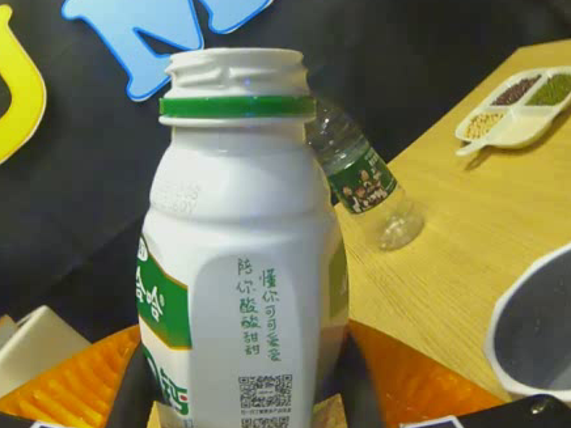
### depth of the spot at pixel (79, 191)
It's roughly 704 mm from the lens.

### 400 mm: is the spot at pixel (33, 206) farther than that from the camera? Write 1 for yes and 0 for no.
1

### Let me check the distance from the spot at pixel (33, 206) to the spot at pixel (79, 191).
About 99 mm.

### Which is farther out, the spot at pixel (259, 144) or the spot at pixel (32, 240)?
I'd go with the spot at pixel (32, 240).

### Can you tell how far the spot at pixel (239, 333) is from the camera?
Looks like 96 mm.

### Figure out the depth difference between the spot at pixel (439, 67) and the closer spot at pixel (544, 275)
Approximately 629 mm.

### How much is the distance from the spot at pixel (32, 240) to the spot at pixel (544, 275)?
My estimate is 796 mm.

